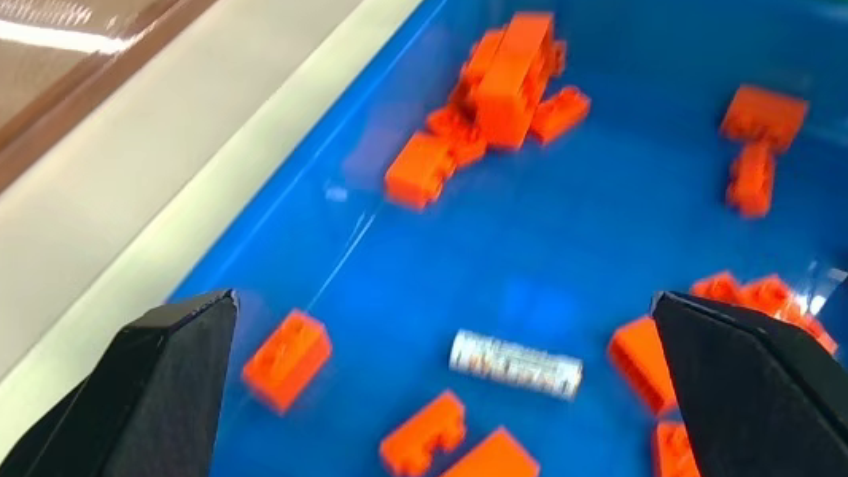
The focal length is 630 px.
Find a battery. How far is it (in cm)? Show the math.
Location: (482, 356)
Endpoints: (453, 348), (579, 380)
Span in pixels = sqrt((579 - 453)**2 + (380 - 348)**2) = 130 px
Actual span ~ 4.4 cm
Distance = focal length * actual span / span in pixels = 630 * 4.4 / 130 = 21.3 cm
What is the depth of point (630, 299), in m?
0.24
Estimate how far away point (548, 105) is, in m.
0.29
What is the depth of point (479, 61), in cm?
27.7
